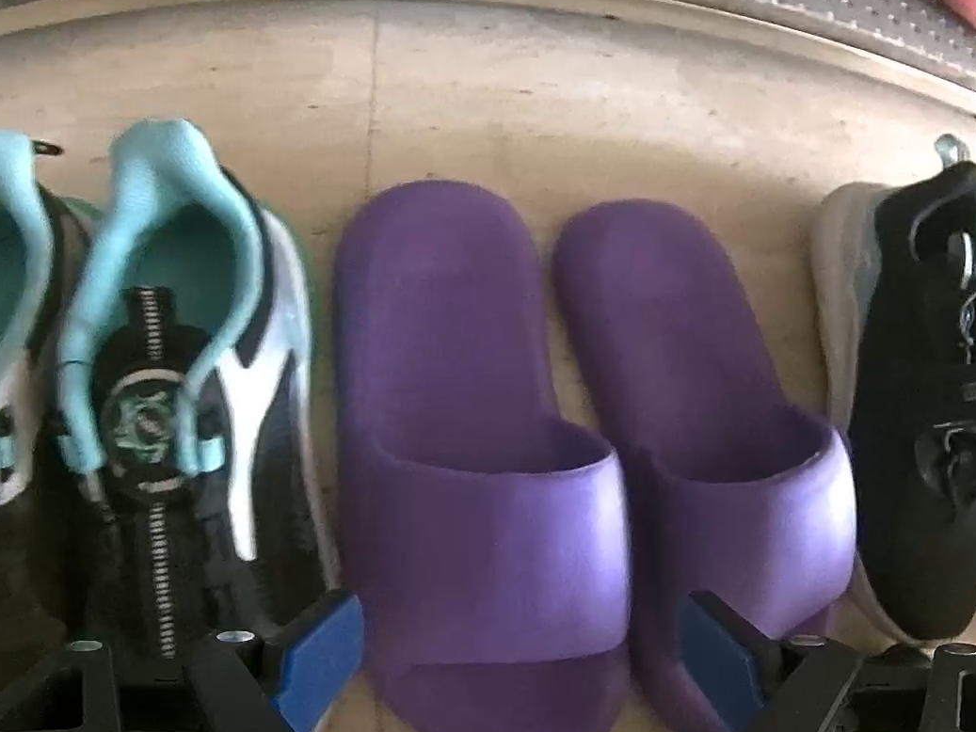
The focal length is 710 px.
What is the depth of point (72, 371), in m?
0.19
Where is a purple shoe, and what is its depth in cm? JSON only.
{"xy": [483, 512], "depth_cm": 22.7}
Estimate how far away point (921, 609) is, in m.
0.30
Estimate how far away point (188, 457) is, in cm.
19.8
